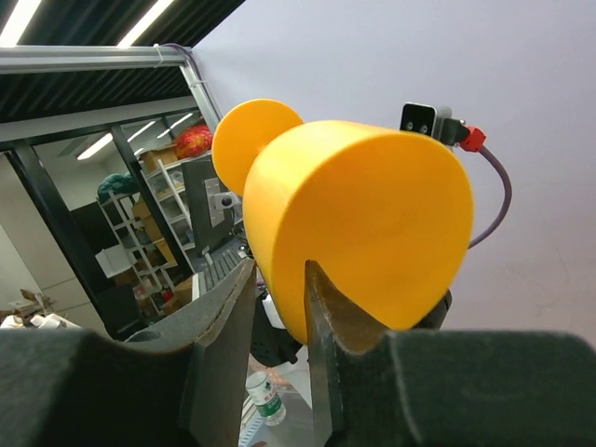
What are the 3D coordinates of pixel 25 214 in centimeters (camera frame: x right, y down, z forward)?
(-279.5, -6.6, 371.5)

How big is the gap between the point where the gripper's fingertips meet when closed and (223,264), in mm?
991

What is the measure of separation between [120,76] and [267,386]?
371.6 centimetres

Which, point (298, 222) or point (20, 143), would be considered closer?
point (298, 222)

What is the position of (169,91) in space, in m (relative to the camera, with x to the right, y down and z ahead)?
(-1.571, -1.609, 4.486)

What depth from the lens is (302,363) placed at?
54.6 cm

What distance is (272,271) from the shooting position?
0.14m

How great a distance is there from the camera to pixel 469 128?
326 mm

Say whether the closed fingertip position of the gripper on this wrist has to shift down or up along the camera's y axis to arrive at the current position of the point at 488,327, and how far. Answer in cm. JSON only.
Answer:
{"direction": "down", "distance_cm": 19.4}

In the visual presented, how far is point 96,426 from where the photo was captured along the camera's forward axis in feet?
0.12

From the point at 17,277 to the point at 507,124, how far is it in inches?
188.84

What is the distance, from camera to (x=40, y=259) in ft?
12.58

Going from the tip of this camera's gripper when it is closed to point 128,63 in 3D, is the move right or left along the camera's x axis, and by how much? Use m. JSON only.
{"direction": "left", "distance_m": 0.320}

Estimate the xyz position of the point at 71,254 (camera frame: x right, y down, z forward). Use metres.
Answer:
(-2.315, 0.348, 3.712)

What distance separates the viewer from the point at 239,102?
2.665 feet

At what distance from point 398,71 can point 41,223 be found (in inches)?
163.45

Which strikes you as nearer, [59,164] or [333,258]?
[333,258]

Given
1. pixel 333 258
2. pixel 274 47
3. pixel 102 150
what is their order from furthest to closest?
1. pixel 102 150
2. pixel 274 47
3. pixel 333 258

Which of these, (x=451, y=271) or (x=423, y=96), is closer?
(x=451, y=271)

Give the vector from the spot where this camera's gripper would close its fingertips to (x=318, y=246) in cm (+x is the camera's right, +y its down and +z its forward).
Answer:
(1.6, -0.9, 0.5)

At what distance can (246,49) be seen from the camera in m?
0.76

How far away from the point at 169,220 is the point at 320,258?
14.881 feet

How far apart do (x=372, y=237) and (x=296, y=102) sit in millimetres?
623

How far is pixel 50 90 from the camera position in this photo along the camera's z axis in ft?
10.70

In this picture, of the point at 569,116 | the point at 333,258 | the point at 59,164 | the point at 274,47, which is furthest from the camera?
the point at 59,164

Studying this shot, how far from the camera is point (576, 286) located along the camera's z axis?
2.012 feet

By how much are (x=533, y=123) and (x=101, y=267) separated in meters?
4.34
